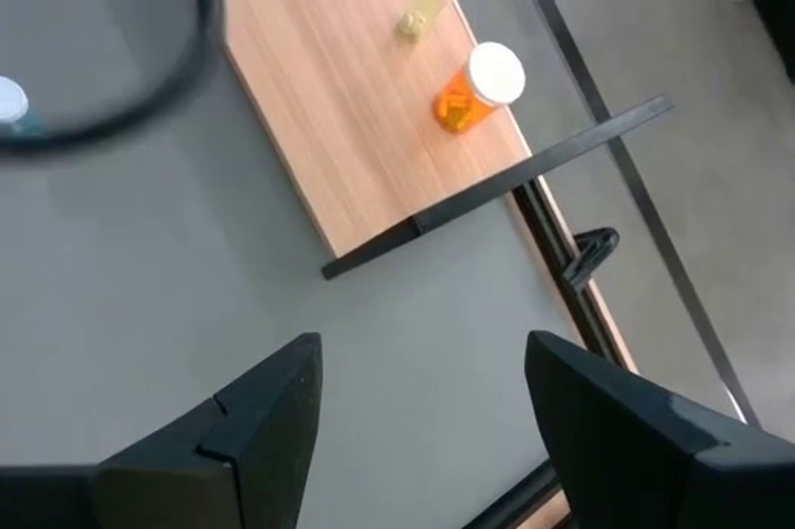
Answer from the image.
In the real world, how wide is the orange bottle at (486, 85)? -> 0.036 m.
